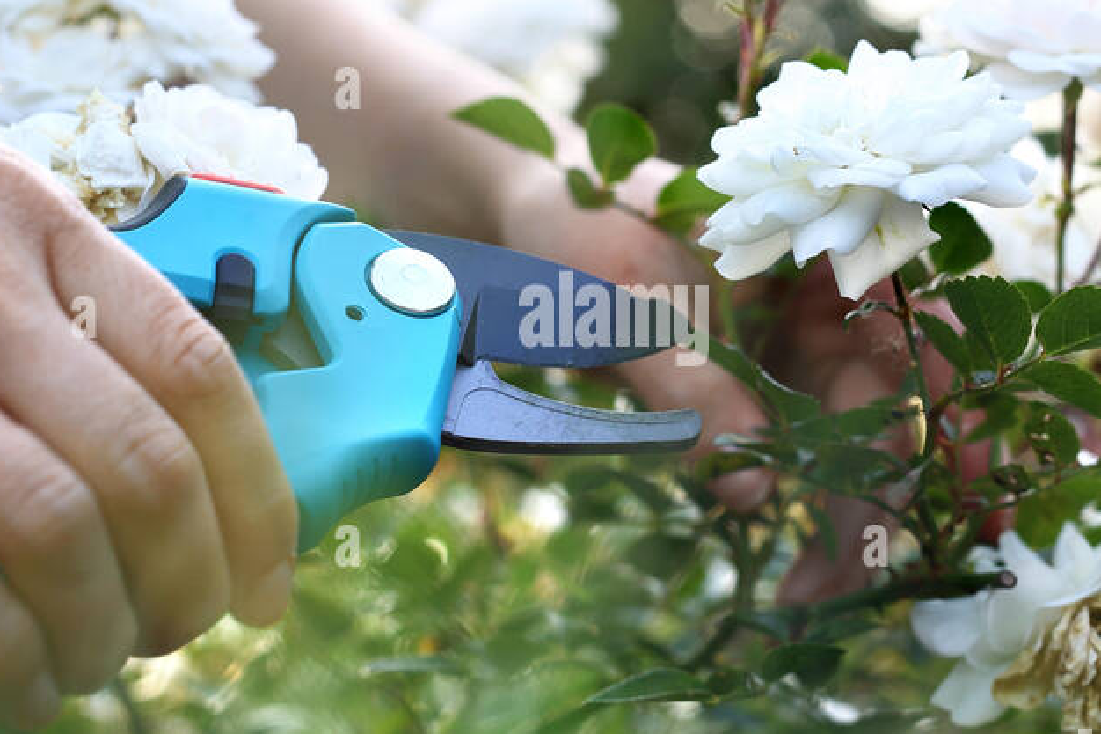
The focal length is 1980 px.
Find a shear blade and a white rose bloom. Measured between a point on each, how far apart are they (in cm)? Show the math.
Shear blade: pixel (551, 307), depth ≈ 43.6 cm
White rose bloom: pixel (859, 162), depth ≈ 39.5 cm
Gap in the image plane ≈ 6.8 cm
Depth gap = 43.6 − 39.5 = 4.1 cm
Distance = √(gap in the image plane² + depth gap²) = √(6.8² + 4.1²) = 7.9 cm
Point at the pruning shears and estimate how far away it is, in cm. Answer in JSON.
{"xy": [364, 367], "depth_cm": 40.4}
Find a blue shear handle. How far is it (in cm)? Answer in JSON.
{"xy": [303, 405], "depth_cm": 39.9}
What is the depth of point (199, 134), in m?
0.445
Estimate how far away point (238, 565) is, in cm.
38.3
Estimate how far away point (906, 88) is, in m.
0.409
